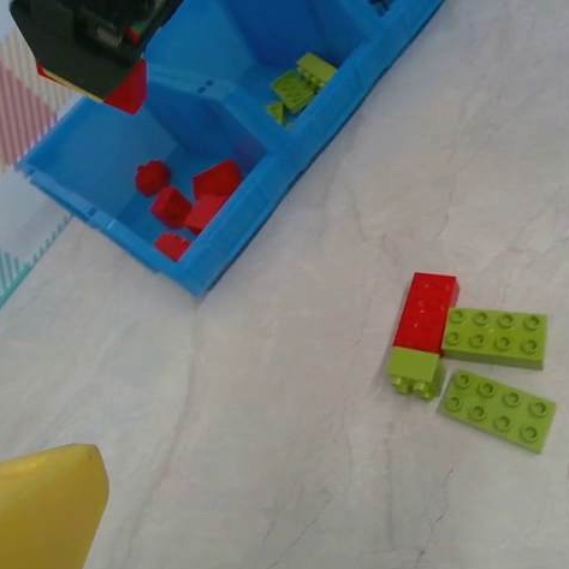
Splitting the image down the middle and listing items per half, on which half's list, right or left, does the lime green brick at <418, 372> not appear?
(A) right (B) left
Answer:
B
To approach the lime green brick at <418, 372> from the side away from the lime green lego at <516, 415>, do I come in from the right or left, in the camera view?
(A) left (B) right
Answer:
A
